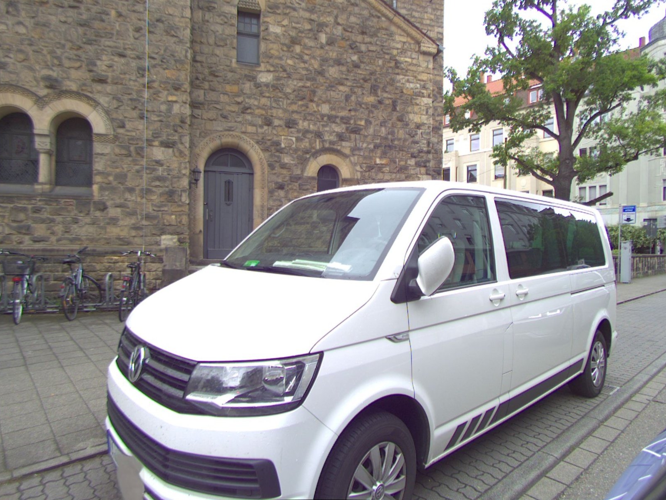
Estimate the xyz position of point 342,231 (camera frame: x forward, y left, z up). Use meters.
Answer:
(4.02, -0.09, 0.17)

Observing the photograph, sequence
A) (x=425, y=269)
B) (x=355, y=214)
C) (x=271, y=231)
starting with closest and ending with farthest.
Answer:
(x=425, y=269), (x=271, y=231), (x=355, y=214)

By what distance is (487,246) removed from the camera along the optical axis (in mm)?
2863

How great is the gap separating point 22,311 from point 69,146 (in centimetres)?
362

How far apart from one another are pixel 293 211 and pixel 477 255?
61.1 inches

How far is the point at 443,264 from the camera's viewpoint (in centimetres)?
318

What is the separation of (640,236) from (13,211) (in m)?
43.2

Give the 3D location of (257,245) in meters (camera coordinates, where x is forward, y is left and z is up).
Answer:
(3.40, 0.62, 0.04)

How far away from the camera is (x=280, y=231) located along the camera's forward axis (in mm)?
3574

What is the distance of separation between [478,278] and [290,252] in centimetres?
141

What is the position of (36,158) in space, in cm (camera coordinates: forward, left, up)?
(830, 608, 181)

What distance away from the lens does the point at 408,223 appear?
88.2 inches

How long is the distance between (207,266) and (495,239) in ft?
6.89

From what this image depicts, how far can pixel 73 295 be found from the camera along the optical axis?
7333mm

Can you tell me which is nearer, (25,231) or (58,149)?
(25,231)

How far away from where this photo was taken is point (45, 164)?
8129 millimetres

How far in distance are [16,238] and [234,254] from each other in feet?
23.3

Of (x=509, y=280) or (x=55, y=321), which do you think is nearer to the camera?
(x=509, y=280)

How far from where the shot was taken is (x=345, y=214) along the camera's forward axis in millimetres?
3983

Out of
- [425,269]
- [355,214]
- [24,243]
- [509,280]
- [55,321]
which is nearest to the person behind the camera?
[509,280]

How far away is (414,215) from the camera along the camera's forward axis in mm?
2385

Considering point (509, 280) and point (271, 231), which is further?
point (271, 231)

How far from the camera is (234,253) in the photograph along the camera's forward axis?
3.26 m
